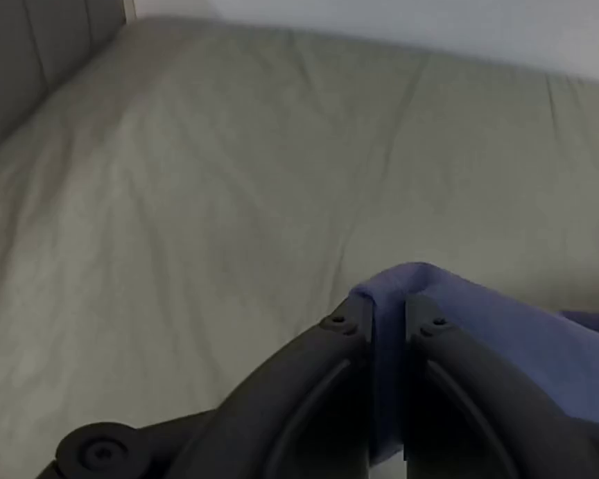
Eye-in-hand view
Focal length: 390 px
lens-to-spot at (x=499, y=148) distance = 54.6 cm
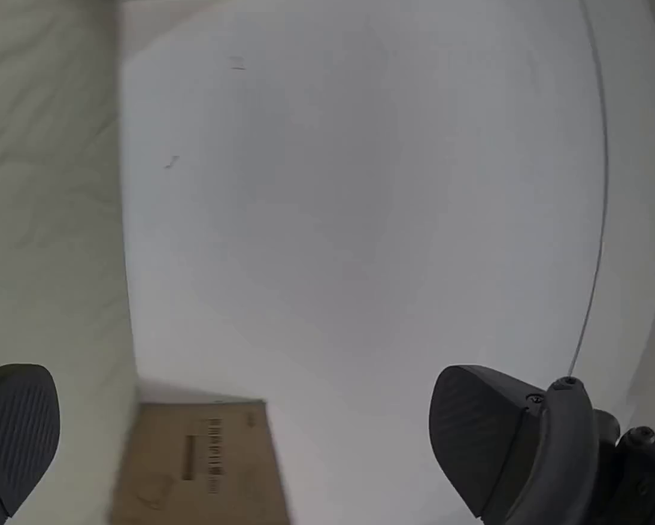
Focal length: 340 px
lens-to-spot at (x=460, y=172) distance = 134.5 cm
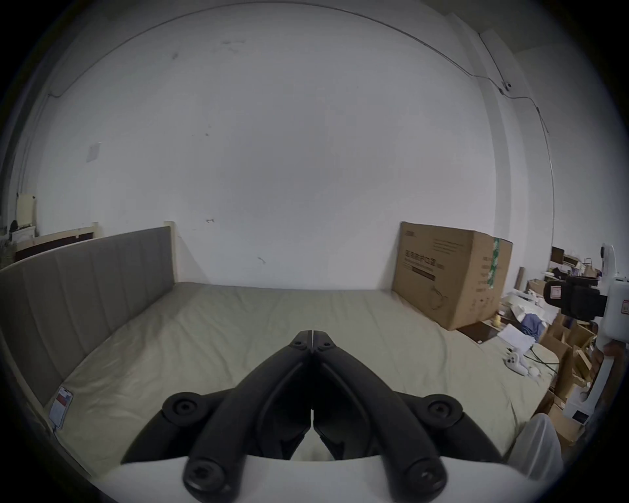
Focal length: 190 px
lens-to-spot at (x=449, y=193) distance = 124.7 cm
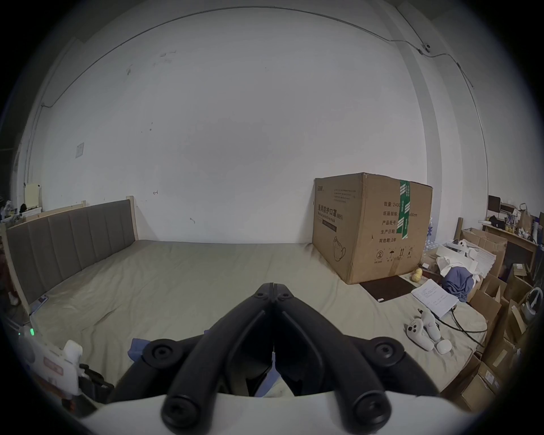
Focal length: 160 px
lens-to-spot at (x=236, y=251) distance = 100.2 cm
